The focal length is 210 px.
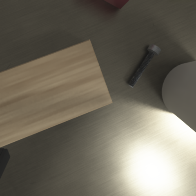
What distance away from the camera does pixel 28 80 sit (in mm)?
154

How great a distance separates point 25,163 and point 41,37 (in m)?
0.12

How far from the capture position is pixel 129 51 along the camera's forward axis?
0.622 ft

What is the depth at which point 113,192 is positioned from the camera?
0.700 ft

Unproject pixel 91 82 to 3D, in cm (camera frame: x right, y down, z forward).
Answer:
(-0.5, -1.2, 16.1)

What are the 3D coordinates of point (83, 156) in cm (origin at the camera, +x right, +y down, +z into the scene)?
(-1.5, 5.7, 20.1)

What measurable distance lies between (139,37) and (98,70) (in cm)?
5.8

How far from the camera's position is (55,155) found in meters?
0.20

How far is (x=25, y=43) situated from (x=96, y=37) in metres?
0.06

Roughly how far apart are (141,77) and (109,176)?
105mm

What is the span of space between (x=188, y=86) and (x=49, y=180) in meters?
0.15

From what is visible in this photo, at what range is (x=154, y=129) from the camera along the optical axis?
20.7 cm

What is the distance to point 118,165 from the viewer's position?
0.21 metres

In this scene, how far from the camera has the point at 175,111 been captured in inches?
6.95

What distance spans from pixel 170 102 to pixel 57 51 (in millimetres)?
105

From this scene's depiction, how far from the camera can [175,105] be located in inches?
6.63

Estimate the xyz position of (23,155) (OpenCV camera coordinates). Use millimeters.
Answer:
(-69, 54, 193)

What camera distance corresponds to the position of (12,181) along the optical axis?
0.20 m
